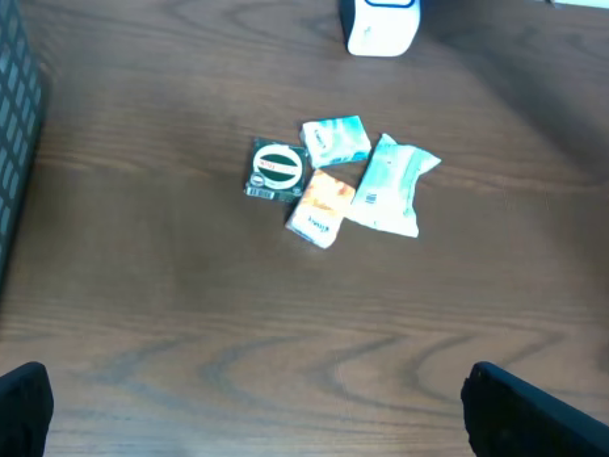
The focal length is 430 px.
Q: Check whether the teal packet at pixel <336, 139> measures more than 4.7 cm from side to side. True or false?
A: True.
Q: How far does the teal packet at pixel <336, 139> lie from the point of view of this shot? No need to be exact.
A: 50 cm.
